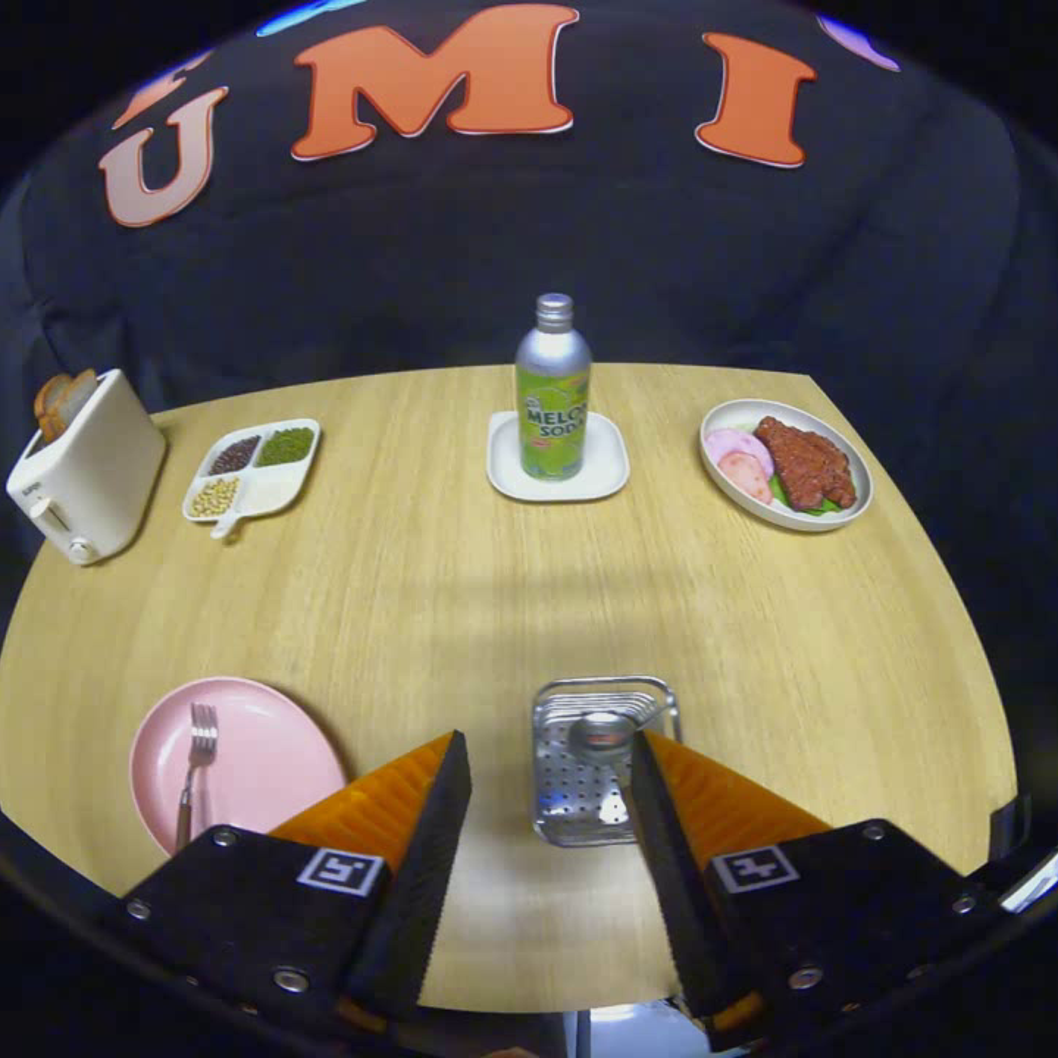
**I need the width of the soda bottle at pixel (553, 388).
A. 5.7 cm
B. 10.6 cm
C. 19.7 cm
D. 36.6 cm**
A

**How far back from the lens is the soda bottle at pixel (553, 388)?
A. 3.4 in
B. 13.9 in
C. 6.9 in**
B

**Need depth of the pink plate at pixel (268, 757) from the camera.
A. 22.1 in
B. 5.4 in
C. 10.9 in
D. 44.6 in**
C

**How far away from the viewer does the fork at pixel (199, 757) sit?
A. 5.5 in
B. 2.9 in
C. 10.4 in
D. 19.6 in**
C

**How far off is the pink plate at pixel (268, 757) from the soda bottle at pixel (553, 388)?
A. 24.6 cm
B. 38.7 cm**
B

